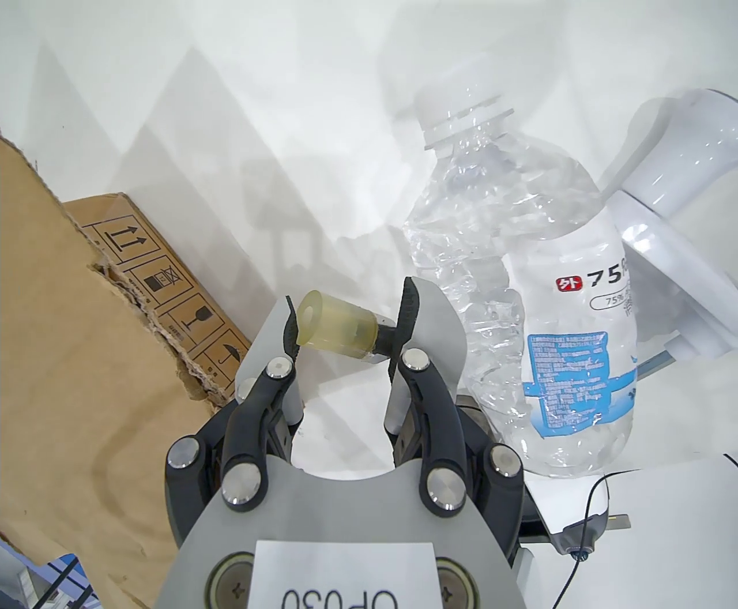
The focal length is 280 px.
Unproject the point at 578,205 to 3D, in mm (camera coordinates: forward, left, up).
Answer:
(83, -74, 31)

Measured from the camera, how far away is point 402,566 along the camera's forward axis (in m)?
0.05

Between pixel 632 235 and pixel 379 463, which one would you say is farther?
pixel 379 463

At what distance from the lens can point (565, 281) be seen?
9.0cm

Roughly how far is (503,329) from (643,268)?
78 mm

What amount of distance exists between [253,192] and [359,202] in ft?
0.23

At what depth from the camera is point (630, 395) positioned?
103 mm

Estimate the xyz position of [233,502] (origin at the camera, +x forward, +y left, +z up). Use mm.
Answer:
(55, 23, -41)

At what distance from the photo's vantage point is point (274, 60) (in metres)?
0.13

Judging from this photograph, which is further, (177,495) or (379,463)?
(379,463)

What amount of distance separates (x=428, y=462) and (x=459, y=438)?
0.01 metres

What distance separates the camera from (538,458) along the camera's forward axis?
0.395 feet

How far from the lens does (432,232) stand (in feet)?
0.39

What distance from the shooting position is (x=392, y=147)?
13.2 cm

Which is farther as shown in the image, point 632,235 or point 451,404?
point 632,235

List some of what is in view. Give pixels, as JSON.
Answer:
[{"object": "crumpled clear plastic bottle", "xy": [519, 260]}, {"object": "small yellowish translucent cylinder", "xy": [337, 330]}]

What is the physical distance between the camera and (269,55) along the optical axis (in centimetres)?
13.0

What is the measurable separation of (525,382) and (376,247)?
10.0 cm
